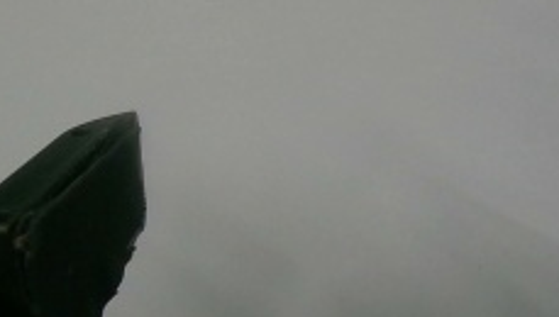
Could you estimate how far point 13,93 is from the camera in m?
0.216

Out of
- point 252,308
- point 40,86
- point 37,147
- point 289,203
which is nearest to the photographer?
point 252,308

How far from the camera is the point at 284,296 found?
155 mm

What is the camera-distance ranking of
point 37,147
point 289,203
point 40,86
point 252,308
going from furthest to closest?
1. point 40,86
2. point 37,147
3. point 289,203
4. point 252,308

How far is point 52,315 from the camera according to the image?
67 mm

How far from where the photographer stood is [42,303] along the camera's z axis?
66 mm

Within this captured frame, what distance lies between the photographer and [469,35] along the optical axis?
0.220 m

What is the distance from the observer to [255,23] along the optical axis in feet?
0.770

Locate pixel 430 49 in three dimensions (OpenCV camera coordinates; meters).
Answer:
(0.064, -0.045, 0.216)

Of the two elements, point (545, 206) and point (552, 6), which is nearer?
point (545, 206)

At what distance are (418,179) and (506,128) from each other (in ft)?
0.135

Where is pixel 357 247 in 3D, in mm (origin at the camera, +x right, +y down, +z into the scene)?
(24, 27, 163)

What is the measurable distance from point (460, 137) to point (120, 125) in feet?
0.444

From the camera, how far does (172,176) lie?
0.185 metres

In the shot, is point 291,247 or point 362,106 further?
point 362,106

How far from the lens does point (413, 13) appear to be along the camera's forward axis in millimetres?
232

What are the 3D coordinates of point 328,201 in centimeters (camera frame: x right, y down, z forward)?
(1.6, 1.4, 17.4)

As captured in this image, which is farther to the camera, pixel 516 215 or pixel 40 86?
pixel 40 86

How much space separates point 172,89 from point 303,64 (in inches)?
2.11

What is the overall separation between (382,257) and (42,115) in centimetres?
13.7

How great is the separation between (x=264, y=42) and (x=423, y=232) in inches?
4.24

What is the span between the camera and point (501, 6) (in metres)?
0.232
